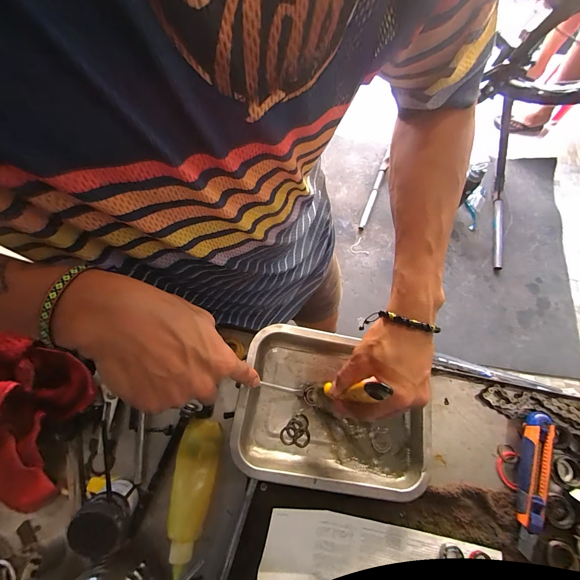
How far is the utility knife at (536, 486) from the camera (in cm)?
37.6
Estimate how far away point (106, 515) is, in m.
0.31
